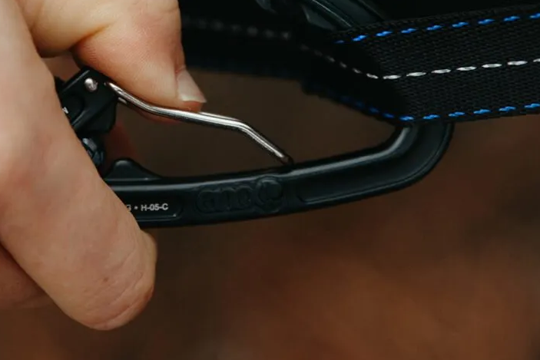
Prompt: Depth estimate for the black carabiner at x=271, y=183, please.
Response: approximately 0.271 m

